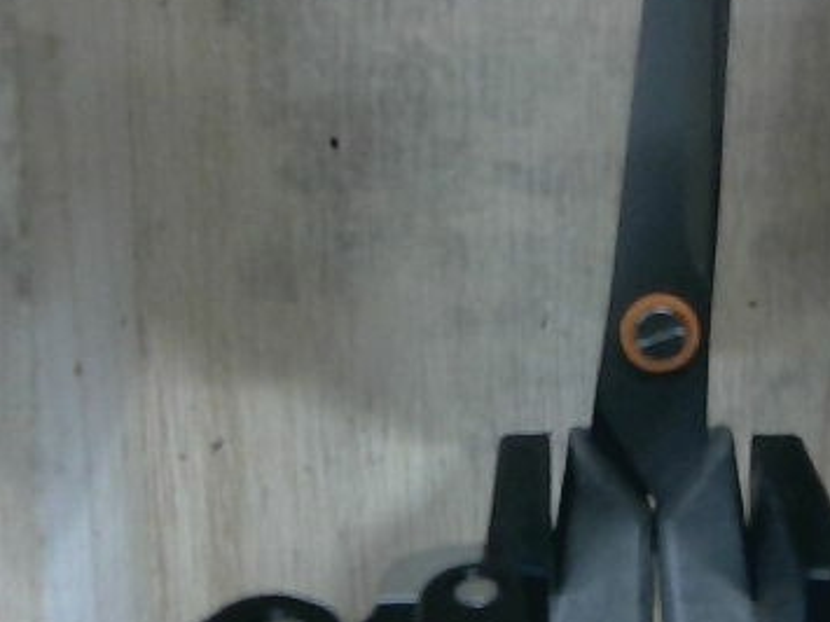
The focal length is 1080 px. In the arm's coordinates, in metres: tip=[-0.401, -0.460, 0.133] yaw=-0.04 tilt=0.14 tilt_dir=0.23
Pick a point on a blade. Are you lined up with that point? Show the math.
Blade: at (648, 417)
Spot straight below the gripper: (648, 581)
Error right in the picture ≈ -0.003 m
Error up in the picture ≈ 0.030 m
Picture right, in the arm's axes = (cos(yaw), sin(yaw)) = (cos(-0.04), sin(-0.04)) = (0.999, -0.040)
Picture up, in the arm's axes = (-sin(yaw), cos(yaw)) = (0.040, 0.999)
Move = error right × picture right + error up × picture up = -0.003 × (0.999, -0.040) + 0.030 × (0.040, 0.999) = (-0.002, 0.030) m
Goal = tip + move = (-0.401, -0.460) + (-0.002, 0.030) = (-0.403, -0.430) m
Distance to move = √((-0.002)² + 0.030²) = 0.030 m
Lined up (within 0.02 m)? 0.030 ≥ 0.02, so no
